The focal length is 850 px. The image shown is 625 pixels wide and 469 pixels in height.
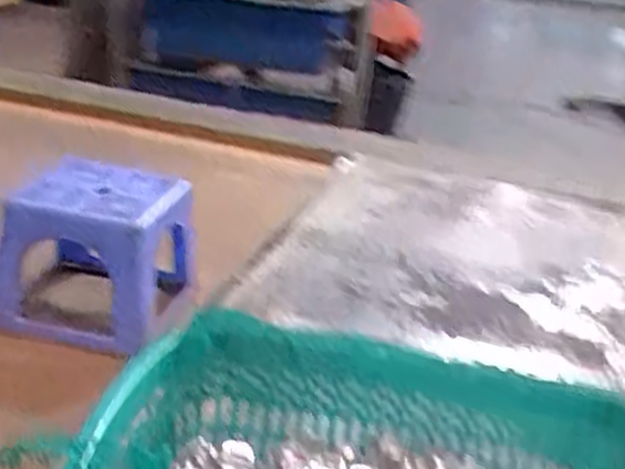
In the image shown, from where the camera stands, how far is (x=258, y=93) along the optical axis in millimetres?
2767

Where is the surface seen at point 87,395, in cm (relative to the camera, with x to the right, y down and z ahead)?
(-33.7, 24.1, 127.8)

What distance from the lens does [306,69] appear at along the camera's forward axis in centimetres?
271.0

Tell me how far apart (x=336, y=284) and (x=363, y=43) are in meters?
1.382

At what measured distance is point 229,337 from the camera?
2.477 ft

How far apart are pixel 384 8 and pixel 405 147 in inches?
28.77

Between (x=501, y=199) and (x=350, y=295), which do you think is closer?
(x=350, y=295)

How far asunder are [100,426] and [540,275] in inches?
34.83

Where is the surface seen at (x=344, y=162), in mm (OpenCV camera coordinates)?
(72, -162, 1894)

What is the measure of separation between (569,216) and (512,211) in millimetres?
104

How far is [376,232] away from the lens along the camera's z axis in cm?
144.2

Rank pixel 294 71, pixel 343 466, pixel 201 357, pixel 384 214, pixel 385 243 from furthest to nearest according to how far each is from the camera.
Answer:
pixel 294 71 > pixel 384 214 > pixel 385 243 > pixel 201 357 > pixel 343 466

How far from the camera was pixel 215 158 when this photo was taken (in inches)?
91.15

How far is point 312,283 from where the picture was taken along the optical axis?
129.5 centimetres

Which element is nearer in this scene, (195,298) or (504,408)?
(504,408)

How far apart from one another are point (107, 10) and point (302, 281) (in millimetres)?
1779

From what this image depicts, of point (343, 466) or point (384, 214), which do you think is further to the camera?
point (384, 214)

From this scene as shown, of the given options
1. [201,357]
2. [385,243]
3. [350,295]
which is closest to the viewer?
[201,357]

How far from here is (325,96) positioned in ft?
8.658

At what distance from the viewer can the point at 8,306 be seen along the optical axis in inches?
50.85

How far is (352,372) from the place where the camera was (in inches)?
29.50

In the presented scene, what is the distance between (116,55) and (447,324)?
186.0 cm

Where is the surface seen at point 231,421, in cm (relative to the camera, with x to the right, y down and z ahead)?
(-7.4, 17.1, 77.6)
